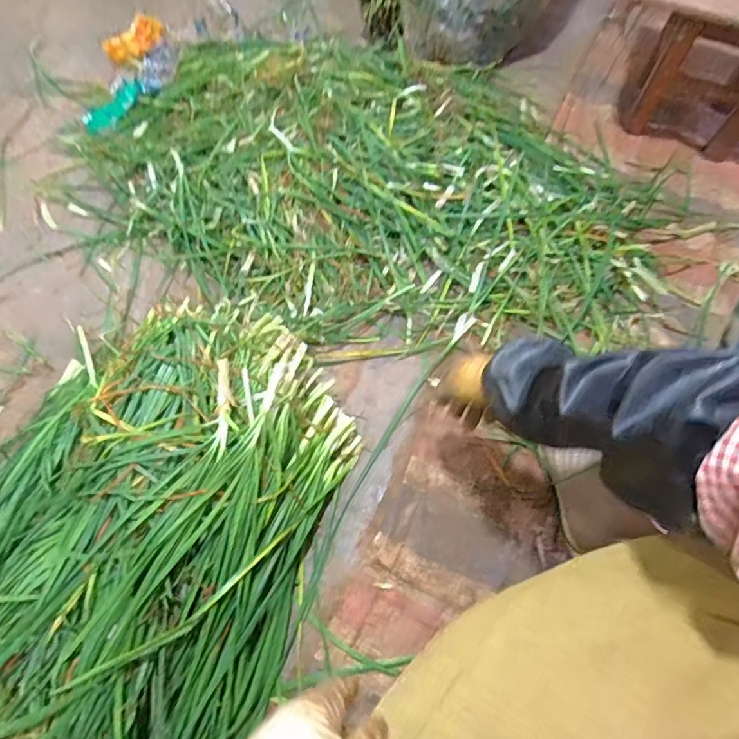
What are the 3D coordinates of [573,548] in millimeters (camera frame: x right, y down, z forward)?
(281, 246, 681)

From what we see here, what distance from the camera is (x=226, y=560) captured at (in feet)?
2.012

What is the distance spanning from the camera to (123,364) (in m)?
0.699

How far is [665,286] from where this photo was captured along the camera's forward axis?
0.862 metres

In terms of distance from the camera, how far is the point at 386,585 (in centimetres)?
66.6

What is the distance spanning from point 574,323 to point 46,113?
121.9cm

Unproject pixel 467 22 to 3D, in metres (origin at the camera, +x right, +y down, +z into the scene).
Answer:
(0.210, -0.747, 1.067)

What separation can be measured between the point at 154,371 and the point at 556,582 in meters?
0.552

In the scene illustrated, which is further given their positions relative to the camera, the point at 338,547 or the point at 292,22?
the point at 292,22

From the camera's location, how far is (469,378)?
53.8 cm

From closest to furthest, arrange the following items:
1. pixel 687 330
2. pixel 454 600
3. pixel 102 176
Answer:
pixel 454 600 → pixel 687 330 → pixel 102 176

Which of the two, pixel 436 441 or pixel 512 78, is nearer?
pixel 436 441

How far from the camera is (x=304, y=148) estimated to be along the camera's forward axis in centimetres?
93.5

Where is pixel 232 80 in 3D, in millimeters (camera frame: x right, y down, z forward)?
(-286, -604, 1038)

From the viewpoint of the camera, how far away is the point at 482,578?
2.196 ft

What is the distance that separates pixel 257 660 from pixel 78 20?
1.626 metres

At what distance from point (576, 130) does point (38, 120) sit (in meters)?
1.182

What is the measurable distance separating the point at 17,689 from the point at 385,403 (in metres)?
0.561

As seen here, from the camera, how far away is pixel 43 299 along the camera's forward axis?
0.912 meters

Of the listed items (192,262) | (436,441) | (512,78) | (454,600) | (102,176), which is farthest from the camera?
(512,78)

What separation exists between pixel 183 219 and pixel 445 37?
0.706m

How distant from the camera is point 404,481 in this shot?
2.422ft

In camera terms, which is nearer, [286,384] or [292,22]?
[286,384]
